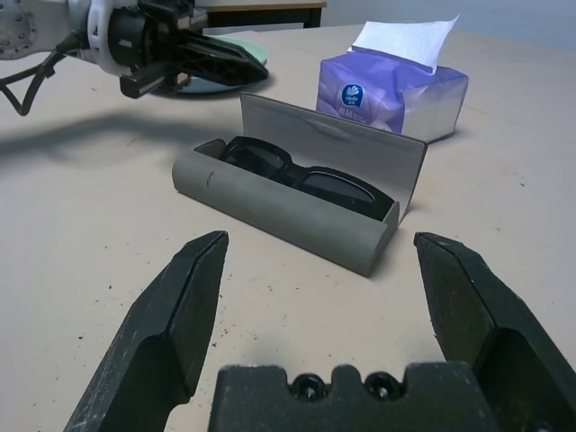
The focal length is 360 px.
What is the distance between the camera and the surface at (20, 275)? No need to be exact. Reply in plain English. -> From the viewpoint of this photo, the surface at (20, 275) is 18 cm away.
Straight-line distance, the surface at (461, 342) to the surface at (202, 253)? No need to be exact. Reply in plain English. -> The real-world distance between the surface at (461, 342) and the surface at (202, 253) is approximately 7 cm.
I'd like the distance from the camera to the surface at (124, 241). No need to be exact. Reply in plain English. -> The z-distance from the camera to the surface at (124, 241) is 21 cm.
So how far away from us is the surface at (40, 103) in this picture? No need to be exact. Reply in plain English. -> The z-distance from the camera to the surface at (40, 103) is 36 cm.
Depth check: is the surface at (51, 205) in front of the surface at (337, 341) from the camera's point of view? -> No.
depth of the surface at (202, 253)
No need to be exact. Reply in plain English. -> The surface at (202, 253) has a depth from the camera of 10 cm.
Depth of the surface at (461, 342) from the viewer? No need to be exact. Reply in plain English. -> The distance from the camera to the surface at (461, 342) is 9 cm.
